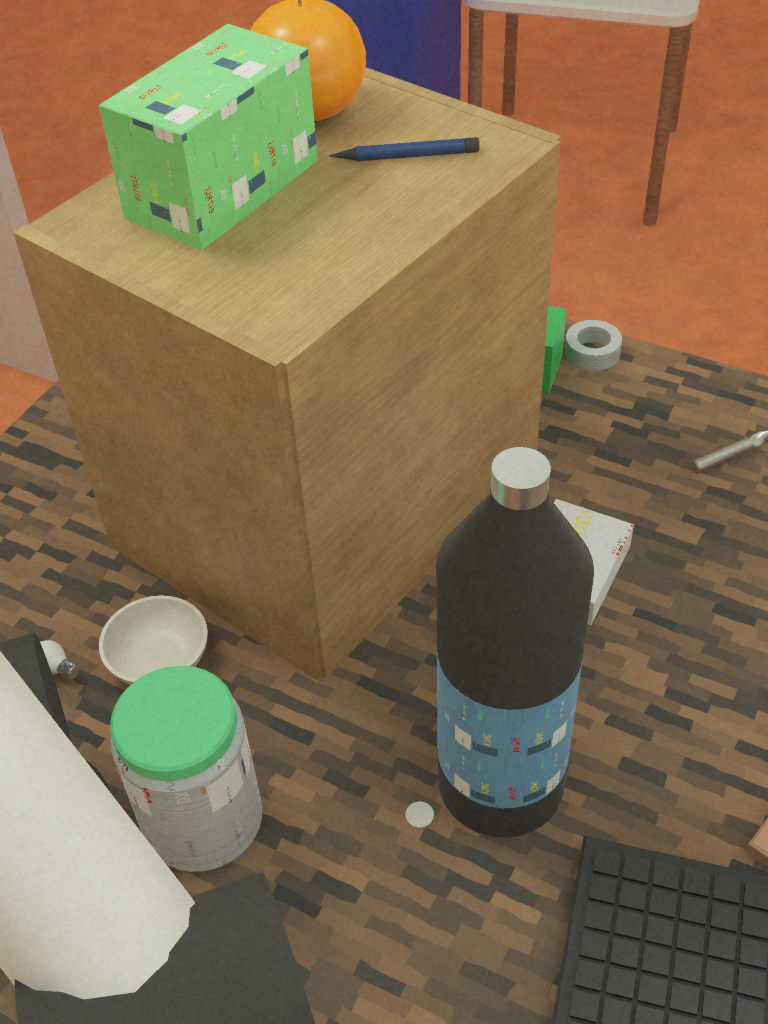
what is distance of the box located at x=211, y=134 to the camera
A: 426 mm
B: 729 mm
B
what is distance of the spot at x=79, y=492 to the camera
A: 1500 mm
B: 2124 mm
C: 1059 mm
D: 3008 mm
C
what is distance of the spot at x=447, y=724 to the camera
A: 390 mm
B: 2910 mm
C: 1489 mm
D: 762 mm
D
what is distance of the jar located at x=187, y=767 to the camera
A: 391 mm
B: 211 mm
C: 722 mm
C
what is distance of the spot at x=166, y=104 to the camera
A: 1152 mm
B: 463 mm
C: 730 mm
C
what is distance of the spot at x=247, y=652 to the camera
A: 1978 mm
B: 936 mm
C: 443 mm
B
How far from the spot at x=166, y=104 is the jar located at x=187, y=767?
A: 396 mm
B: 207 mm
A
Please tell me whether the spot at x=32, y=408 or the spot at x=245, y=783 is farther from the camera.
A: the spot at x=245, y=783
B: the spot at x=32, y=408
B
